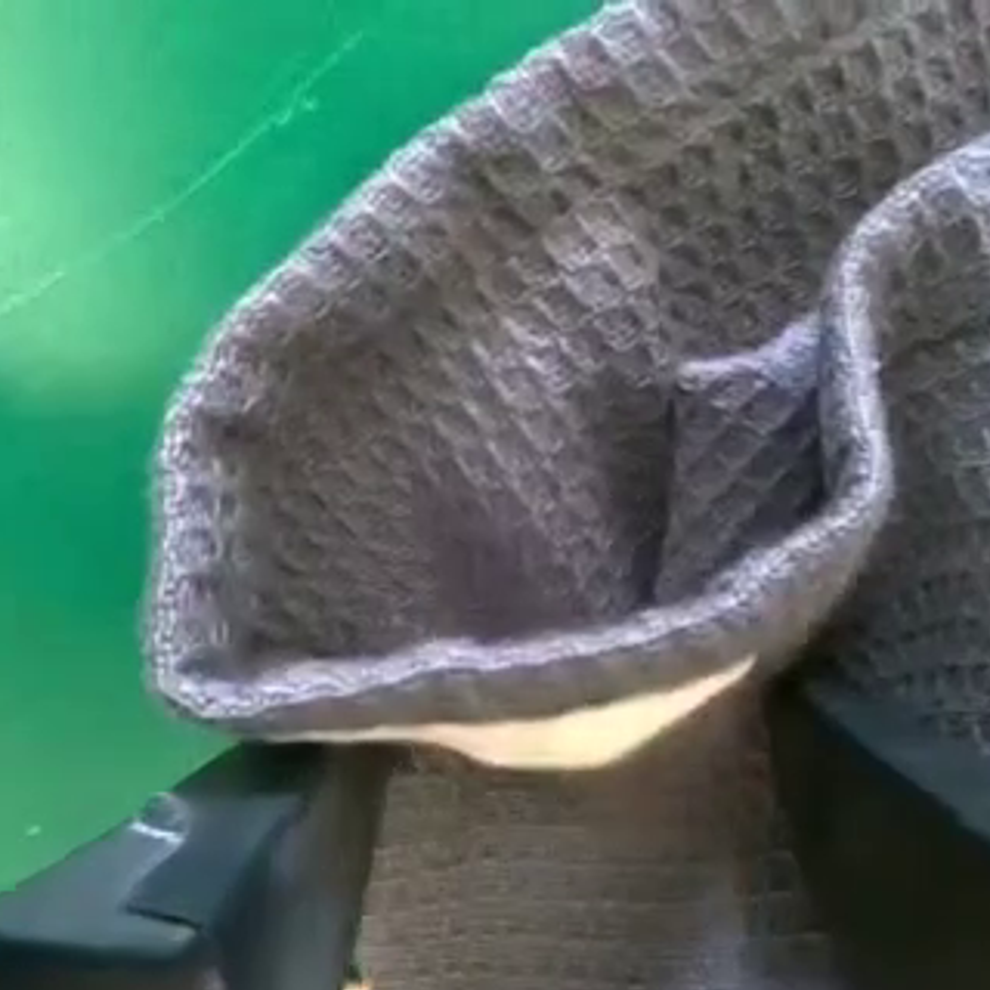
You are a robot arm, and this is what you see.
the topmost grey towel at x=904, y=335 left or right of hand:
right
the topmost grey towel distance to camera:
9.3cm
